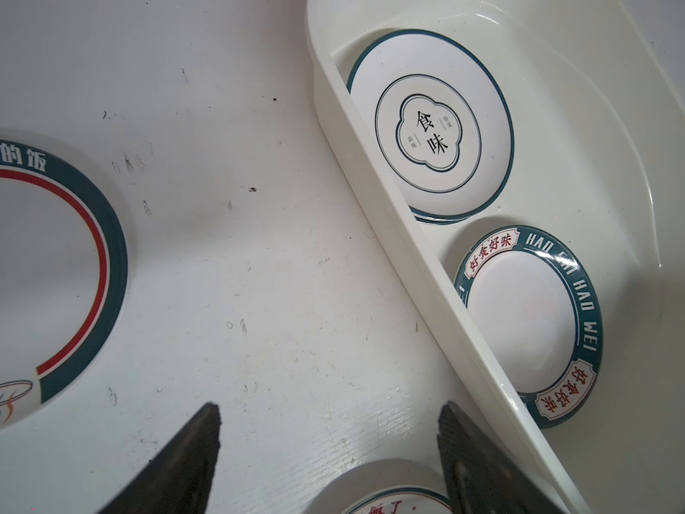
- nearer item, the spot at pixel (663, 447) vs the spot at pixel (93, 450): The spot at pixel (93, 450).
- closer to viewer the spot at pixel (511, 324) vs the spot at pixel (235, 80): The spot at pixel (235, 80).
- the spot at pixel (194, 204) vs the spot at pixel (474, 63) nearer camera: The spot at pixel (194, 204).
